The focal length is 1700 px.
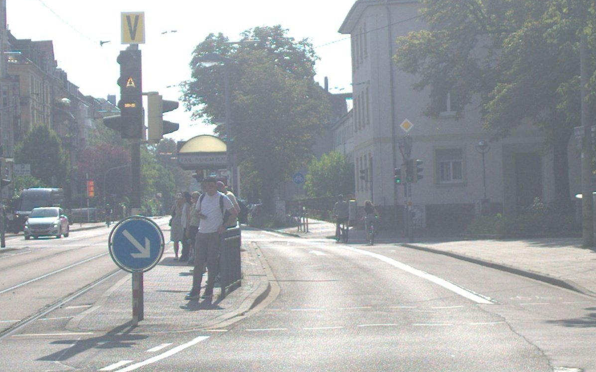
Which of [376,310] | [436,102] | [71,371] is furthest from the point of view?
[436,102]

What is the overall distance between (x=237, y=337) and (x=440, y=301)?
298 inches

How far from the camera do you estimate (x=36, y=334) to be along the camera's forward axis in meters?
19.3

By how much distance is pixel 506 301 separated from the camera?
25.6 meters

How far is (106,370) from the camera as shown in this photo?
15.1m

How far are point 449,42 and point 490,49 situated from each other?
577 cm

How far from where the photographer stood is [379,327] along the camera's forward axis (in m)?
20.0

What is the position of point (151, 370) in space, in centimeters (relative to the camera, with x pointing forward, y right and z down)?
(1512, -130, 163)

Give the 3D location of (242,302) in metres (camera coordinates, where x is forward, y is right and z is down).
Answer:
(24.11, -0.78, 1.64)

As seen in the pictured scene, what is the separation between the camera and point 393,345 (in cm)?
1729

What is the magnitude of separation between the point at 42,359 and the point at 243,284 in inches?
366

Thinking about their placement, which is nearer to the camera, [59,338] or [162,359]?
[162,359]

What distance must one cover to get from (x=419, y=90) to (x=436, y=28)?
9.31 feet

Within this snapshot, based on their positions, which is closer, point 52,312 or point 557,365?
point 557,365

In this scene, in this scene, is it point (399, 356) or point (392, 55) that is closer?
point (399, 356)

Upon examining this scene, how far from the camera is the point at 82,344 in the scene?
17.9 meters

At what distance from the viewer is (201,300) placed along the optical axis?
24246 mm

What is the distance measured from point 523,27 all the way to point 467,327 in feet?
163

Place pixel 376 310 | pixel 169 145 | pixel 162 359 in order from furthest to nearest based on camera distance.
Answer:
pixel 376 310 → pixel 169 145 → pixel 162 359

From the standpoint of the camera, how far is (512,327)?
65.6 feet

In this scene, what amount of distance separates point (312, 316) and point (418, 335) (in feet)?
11.7

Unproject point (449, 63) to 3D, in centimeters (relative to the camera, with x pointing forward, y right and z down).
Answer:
(6835, 608, -488)

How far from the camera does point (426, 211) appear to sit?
62.7 metres
